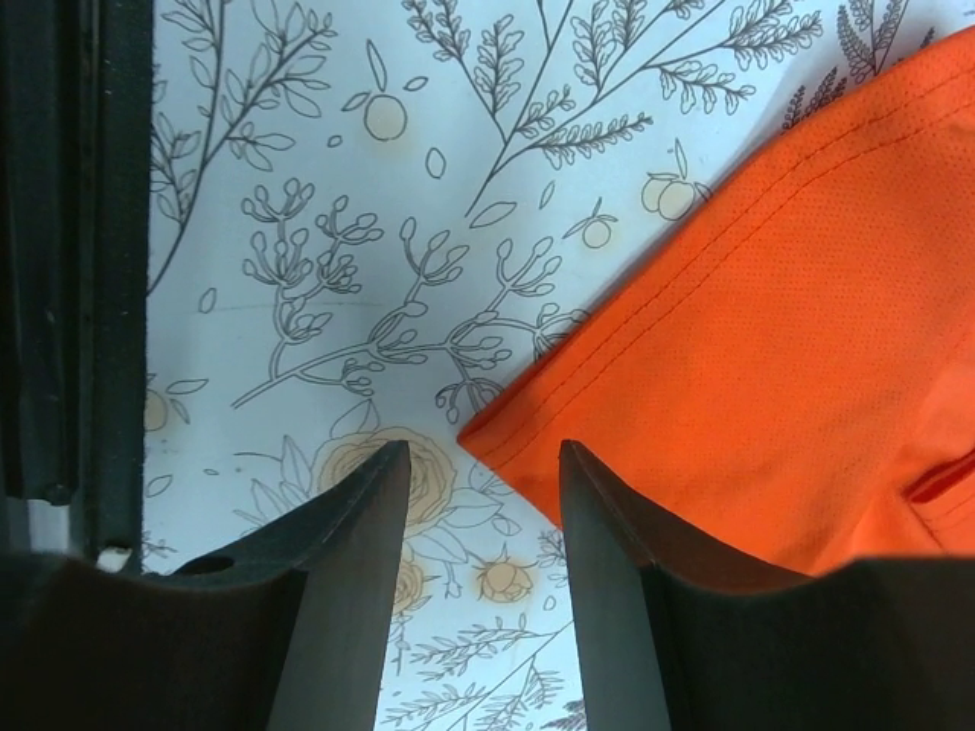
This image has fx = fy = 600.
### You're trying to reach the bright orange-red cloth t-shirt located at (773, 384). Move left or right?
right

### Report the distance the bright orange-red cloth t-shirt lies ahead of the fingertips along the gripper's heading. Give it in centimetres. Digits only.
2.2

